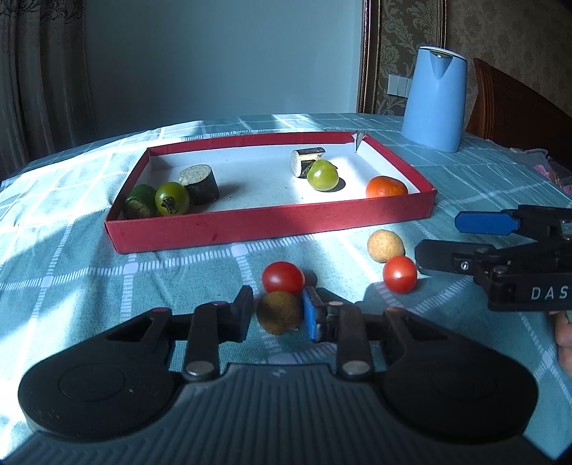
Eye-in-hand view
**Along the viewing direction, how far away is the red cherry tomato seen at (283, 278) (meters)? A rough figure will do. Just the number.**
0.16

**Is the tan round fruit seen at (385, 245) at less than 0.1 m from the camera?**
Nope.

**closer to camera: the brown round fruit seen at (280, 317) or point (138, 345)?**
point (138, 345)

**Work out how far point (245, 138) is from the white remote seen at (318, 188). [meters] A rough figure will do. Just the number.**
No white remote in this image.

